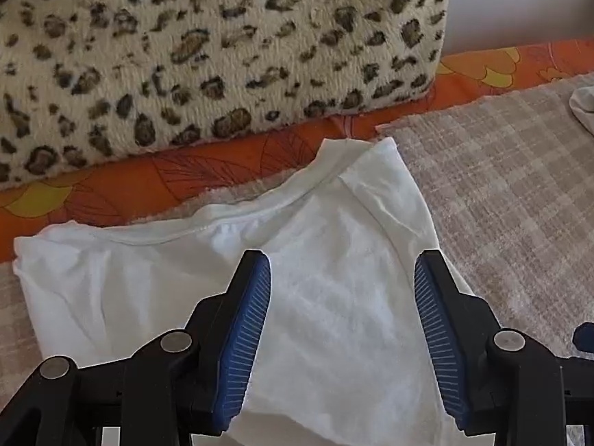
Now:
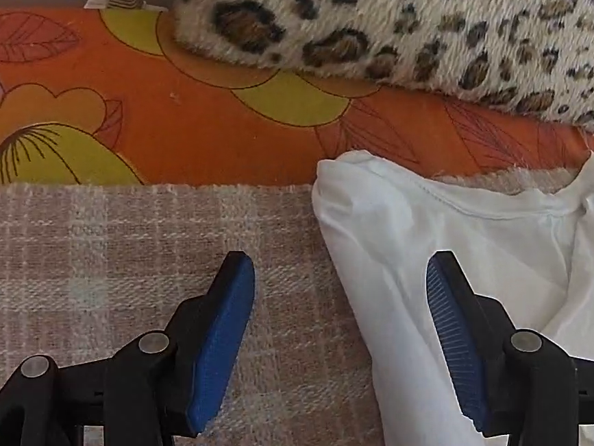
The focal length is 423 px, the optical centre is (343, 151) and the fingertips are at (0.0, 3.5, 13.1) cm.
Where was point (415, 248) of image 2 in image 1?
[71, 279]
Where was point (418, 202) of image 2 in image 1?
[88, 247]
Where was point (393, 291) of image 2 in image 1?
[65, 308]
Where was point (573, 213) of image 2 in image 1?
[284, 208]
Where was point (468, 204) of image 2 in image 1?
[137, 237]
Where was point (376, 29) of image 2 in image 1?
[51, 140]
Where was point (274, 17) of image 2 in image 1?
out of view
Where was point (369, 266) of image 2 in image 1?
[46, 297]
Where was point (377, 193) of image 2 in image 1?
[38, 252]
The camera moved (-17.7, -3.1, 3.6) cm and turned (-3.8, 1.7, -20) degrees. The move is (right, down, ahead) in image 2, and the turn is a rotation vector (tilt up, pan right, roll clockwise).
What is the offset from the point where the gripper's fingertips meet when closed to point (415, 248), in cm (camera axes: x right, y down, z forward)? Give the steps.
Same point in image 1: (71, 279)
Lens distortion: too large to triangulate
Depth: about 13.7 cm
Right of the camera = (x - centre x) * depth / focal length = (415 - 343) * 13.7 / 423 = 2.3 cm
Down from the camera = (y - centre y) * depth / focal length = (248 - 151) * 13.7 / 423 = 3.1 cm
From the fingertips = (right, down, depth) - fingertips = (2.3, 3.1, 13.7) - (0.0, 3.5, 13.1) = (2.3, -0.4, 0.6) cm
If I closed now, would that point be between the fingertips? maybe
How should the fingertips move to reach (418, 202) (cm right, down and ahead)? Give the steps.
Same point in image 1: (88, 247)
Lens distortion: too large to triangulate
Depth: about 15.0 cm
Right of the camera = (x - centre x) * depth / focal length = (418 - 343) * 15.0 / 423 = 2.7 cm
Down from the camera = (y - centre y) * depth / focal length = (202 - 151) * 15.0 / 423 = 1.8 cm
From the fingertips = (right, down, depth) - fingertips = (2.7, 1.8, 15.0) - (0.0, 3.5, 13.1) = (2.7, -1.7, 1.9) cm
If I closed now, would that point be between the fingertips? no
